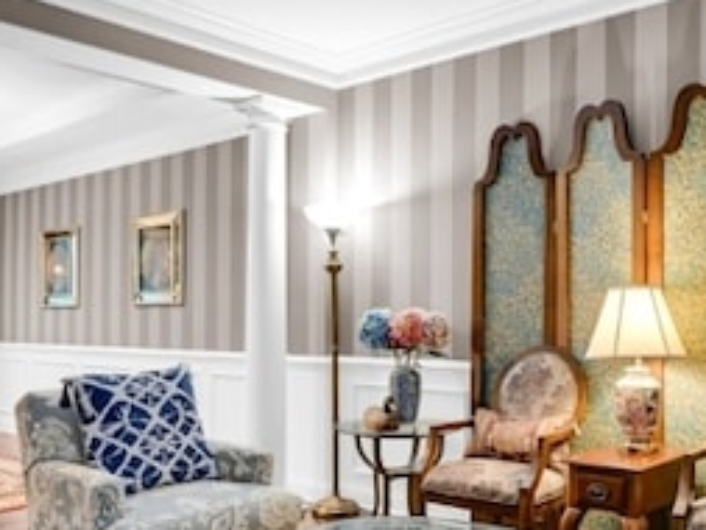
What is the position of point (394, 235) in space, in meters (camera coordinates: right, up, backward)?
(0.25, 0.16, -4.86)

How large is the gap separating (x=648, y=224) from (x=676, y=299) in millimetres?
354

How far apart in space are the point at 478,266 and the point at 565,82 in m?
0.98

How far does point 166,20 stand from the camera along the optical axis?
170 inches

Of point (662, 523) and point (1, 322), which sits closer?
point (662, 523)

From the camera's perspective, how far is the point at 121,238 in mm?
7213

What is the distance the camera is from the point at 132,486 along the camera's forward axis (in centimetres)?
325

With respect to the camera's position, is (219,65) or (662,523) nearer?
(662,523)

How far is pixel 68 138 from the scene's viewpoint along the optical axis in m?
6.99

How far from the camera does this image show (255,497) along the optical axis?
3.19m

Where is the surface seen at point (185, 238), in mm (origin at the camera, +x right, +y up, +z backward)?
(-1207, 184, -6550)

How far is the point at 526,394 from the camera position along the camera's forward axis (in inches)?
157

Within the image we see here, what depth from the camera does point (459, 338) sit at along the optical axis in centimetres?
449

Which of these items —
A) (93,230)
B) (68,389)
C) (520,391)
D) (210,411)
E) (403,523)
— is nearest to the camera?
(403,523)

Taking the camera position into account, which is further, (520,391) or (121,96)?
(121,96)

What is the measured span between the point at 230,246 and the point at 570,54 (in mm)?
2897

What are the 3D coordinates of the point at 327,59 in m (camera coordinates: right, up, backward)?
(-0.12, 1.15, -5.02)

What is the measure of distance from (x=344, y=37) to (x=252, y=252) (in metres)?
1.35

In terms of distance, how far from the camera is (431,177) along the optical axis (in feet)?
15.4

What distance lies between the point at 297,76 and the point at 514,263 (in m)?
1.76

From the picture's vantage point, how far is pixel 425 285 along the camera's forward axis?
4.68m

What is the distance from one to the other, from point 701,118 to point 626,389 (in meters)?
1.23

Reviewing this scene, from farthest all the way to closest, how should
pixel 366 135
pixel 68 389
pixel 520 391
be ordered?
pixel 366 135, pixel 520 391, pixel 68 389
